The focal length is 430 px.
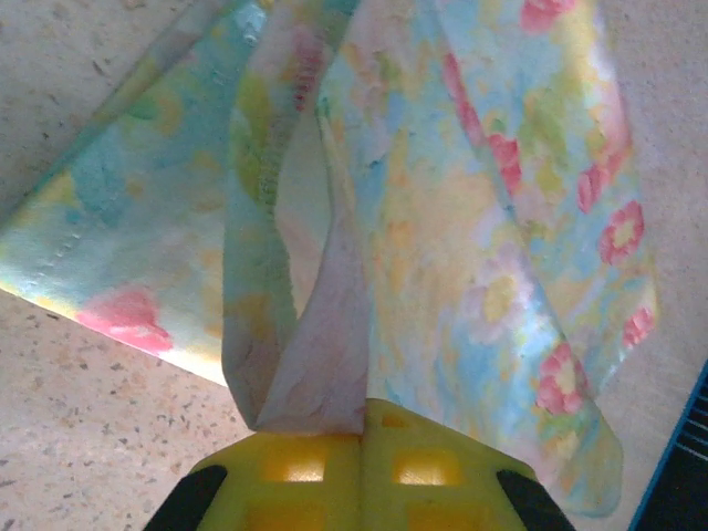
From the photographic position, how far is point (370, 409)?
3.27 inches

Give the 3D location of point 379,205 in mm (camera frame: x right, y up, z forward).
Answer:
(10, 23, 164)

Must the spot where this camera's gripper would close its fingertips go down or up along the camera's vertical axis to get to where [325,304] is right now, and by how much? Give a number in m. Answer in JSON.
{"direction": "up", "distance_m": 0.026}

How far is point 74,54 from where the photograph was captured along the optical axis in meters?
0.11

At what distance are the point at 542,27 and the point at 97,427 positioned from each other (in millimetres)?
239

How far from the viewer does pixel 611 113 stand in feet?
0.78

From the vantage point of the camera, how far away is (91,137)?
107 mm

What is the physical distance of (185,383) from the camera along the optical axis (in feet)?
0.48

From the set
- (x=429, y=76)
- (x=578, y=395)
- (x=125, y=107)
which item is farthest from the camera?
(x=578, y=395)

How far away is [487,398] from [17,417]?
0.661 ft

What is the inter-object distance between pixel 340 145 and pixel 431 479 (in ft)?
0.36

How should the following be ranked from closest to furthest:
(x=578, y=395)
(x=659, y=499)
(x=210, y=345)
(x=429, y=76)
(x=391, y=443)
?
(x=391, y=443) < (x=210, y=345) < (x=429, y=76) < (x=578, y=395) < (x=659, y=499)

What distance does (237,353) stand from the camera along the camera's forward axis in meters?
0.12

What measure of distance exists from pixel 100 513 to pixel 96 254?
0.299 ft

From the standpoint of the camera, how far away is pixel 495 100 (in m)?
0.19

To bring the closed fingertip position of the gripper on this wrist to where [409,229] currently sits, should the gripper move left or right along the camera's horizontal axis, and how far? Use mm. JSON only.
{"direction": "right", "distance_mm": 21}

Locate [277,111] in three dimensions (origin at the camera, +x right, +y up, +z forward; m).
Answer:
(-0.024, 0.048, 0.133)

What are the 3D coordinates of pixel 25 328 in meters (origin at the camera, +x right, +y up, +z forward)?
(-0.089, -0.017, 0.116)

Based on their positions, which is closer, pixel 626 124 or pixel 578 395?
pixel 626 124

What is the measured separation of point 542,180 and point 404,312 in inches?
4.22

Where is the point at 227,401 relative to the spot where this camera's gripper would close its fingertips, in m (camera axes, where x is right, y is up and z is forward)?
(-0.048, -0.016, 0.065)

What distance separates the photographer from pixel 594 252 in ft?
0.90

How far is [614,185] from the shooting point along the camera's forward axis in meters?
0.26

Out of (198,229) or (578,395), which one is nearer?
(198,229)

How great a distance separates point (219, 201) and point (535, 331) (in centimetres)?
18.7

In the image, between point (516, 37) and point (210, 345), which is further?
point (516, 37)

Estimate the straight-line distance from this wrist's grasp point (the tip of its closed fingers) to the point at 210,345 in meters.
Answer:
0.06
